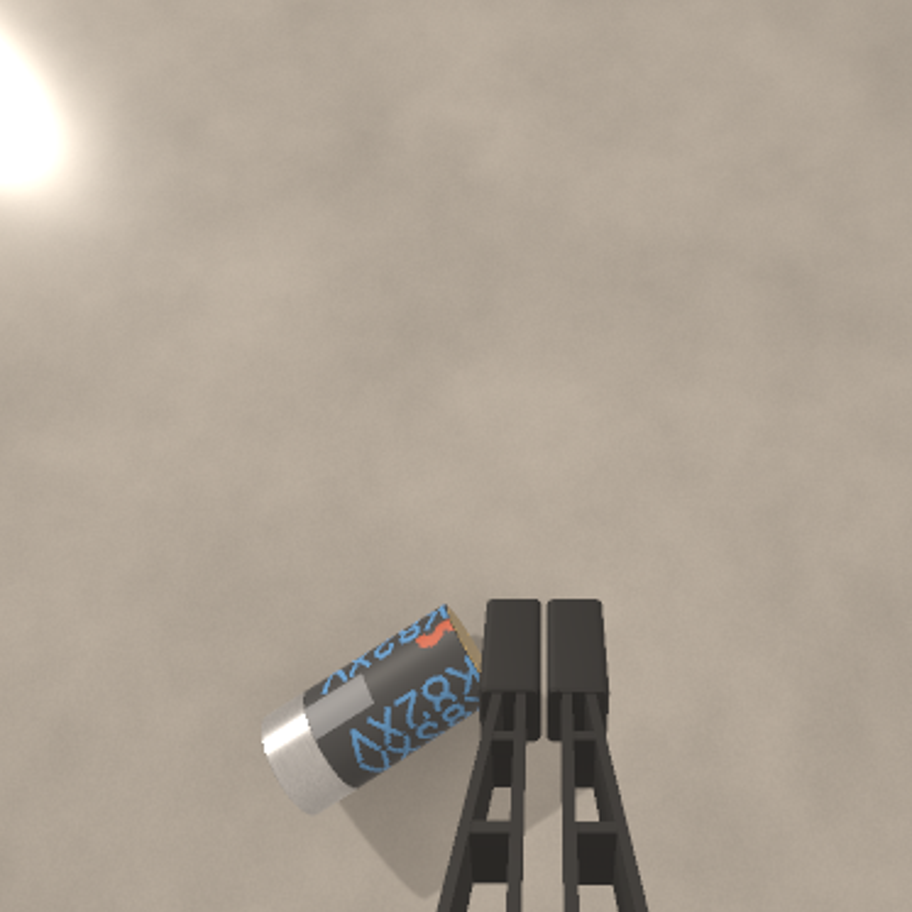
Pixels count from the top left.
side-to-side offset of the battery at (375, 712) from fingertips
left: 1.5 inches
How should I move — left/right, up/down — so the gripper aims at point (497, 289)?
left: 0.6 inches, up: 0.8 inches
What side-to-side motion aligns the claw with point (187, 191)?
left: 4.4 inches
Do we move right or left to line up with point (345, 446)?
left
